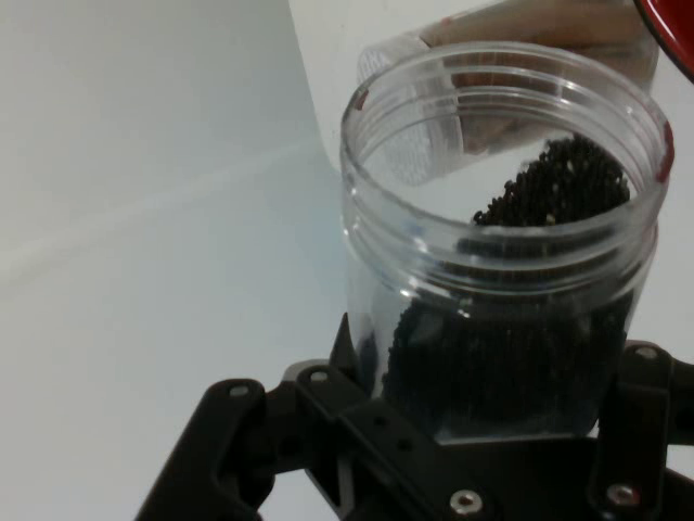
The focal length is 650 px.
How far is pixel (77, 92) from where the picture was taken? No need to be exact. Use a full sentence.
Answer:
From the look of it, pixel (77, 92) is 79 cm from the camera.
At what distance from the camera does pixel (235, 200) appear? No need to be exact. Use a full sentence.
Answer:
The depth of pixel (235, 200) is 104 cm.
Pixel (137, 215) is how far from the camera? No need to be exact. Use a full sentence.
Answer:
The distance between the lens and pixel (137, 215) is 93 cm.
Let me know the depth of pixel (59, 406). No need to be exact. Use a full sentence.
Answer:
The picture puts pixel (59, 406) at a depth of 74 cm.
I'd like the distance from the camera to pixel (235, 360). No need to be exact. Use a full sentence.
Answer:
Pixel (235, 360) sits 78 cm from the camera.
